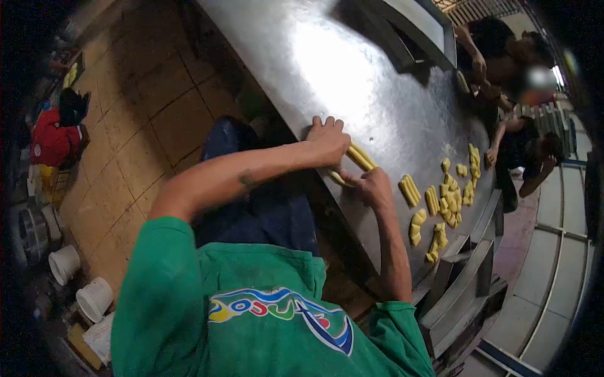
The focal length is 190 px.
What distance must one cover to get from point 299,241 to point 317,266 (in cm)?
8.0

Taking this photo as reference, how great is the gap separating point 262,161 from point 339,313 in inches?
11.78

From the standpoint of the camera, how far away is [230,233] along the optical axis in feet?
1.277

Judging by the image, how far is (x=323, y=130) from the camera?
355 mm

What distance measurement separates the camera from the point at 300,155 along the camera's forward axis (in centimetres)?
29.9

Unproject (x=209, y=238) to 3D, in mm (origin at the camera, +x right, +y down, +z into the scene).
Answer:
(-209, 93, 377)

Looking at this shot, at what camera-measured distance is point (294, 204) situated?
1.450 feet

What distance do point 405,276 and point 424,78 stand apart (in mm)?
629

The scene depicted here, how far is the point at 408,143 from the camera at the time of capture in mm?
482

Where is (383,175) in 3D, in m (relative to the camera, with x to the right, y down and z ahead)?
(0.164, -0.042, 0.386)

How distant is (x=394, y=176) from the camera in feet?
1.555

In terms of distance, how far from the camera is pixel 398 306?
0.923 feet

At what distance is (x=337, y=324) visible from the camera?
273 millimetres

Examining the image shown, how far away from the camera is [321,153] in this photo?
12.56 inches

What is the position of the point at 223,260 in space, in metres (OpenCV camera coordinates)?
(-0.168, 0.132, 0.355)
